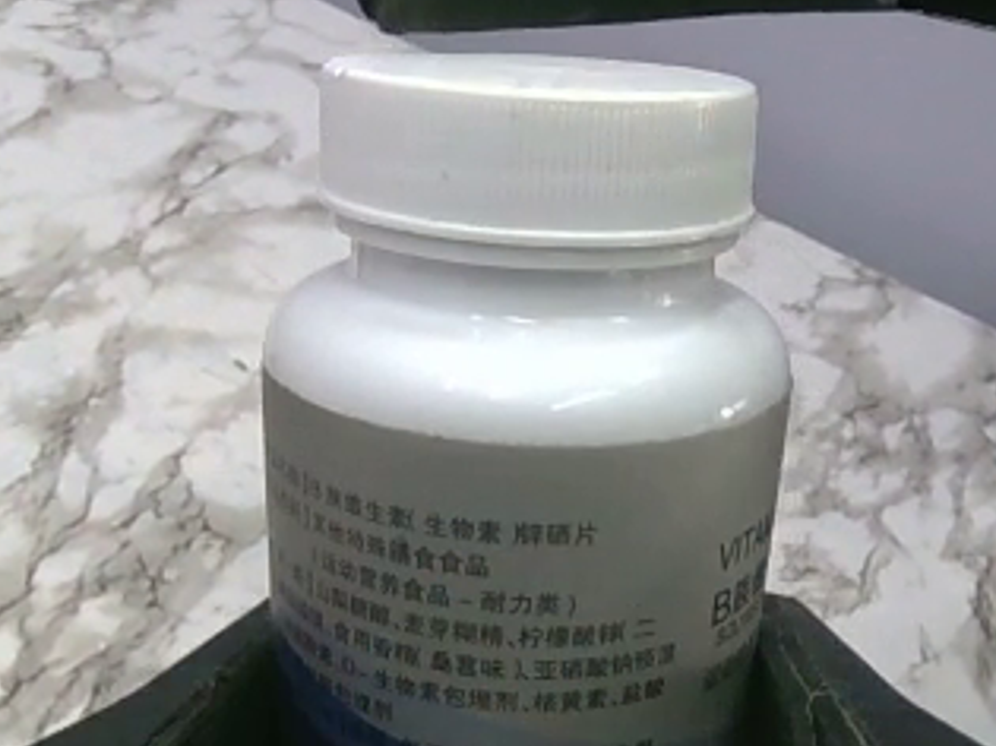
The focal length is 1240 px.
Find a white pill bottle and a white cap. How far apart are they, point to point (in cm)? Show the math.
White pill bottle: pixel (529, 406), depth: about 9.8 cm
White cap: pixel (545, 153), depth: about 9.5 cm
Gap across the image: about 1.9 cm
Depth gap = 9.8 - 9.5 = 0.3 cm
Distance = sqrt(gap across the image^2 + depth gap^2) = sqrt(1.9^2 + 0.3^2) = 1.9 cm
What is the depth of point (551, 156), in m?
0.10
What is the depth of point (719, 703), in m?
0.12
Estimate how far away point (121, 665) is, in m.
0.41
